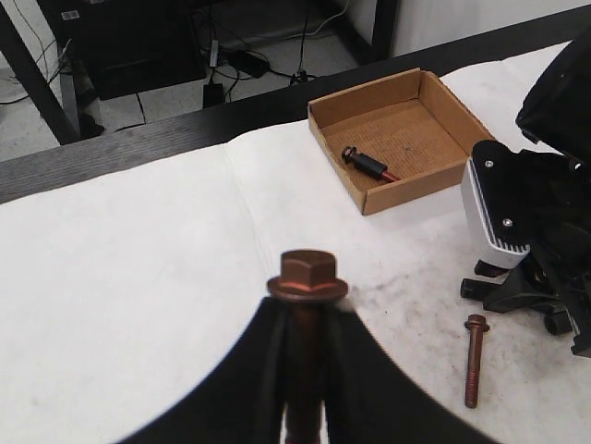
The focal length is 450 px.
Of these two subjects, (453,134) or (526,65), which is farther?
(526,65)

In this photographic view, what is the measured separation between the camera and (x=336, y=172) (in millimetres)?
511

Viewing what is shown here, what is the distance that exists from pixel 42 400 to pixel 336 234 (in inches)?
11.54

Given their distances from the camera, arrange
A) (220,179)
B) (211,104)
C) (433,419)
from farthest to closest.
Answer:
(211,104)
(220,179)
(433,419)

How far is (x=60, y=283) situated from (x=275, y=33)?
5.658 feet

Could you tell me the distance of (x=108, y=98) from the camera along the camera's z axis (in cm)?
174.3

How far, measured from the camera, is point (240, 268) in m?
0.45

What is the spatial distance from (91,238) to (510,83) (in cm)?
54.1

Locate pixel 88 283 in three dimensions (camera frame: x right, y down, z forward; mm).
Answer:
(-200, 78, 441)

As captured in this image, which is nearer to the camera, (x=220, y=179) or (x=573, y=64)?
(x=573, y=64)

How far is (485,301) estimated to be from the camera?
380 mm

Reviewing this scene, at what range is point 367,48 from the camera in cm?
174.3

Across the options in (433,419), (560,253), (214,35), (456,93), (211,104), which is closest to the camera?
(433,419)

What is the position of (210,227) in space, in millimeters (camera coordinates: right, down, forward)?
(-90, 26, 478)

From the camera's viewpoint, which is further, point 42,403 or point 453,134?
point 453,134

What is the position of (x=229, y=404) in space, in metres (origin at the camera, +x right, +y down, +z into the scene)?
(-0.010, 0.031, 0.070)

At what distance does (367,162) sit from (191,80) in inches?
57.17

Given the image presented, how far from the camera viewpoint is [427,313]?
409 millimetres

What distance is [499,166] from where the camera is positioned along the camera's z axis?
289mm

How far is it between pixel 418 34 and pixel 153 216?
126.3 centimetres

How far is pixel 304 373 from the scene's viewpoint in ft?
0.36

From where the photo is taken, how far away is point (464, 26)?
126.1 centimetres
